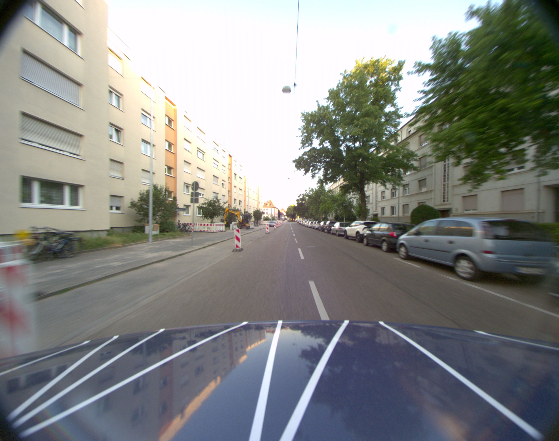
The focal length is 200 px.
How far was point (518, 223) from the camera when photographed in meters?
15.0

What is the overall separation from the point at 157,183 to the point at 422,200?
3165 cm

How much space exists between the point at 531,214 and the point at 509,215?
4.74 feet

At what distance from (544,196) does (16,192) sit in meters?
29.9

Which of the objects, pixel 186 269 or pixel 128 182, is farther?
pixel 128 182

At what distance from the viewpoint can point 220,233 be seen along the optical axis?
22659 millimetres

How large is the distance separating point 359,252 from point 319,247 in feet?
7.79

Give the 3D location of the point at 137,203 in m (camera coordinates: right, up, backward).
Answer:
(-12.67, 1.67, -17.40)

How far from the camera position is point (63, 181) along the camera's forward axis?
9.92 m

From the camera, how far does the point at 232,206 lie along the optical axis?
41.0 meters

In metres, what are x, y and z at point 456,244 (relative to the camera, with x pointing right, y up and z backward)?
(4.67, -0.58, -5.22)

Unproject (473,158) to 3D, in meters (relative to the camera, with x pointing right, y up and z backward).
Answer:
(7.35, 2.43, -7.47)

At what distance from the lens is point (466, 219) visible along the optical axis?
766 inches

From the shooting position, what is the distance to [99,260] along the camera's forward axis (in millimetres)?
7843

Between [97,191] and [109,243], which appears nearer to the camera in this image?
[109,243]

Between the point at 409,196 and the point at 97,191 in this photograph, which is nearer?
the point at 97,191

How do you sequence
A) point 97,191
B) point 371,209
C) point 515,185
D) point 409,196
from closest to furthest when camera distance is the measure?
point 97,191 → point 515,185 → point 409,196 → point 371,209

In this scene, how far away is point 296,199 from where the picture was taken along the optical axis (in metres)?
75.7

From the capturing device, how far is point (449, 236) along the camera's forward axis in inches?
218

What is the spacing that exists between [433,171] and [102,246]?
31732 millimetres

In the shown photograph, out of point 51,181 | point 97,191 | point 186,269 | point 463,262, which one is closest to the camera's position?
point 463,262

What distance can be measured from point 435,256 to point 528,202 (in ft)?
53.7

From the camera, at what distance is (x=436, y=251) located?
5.79m
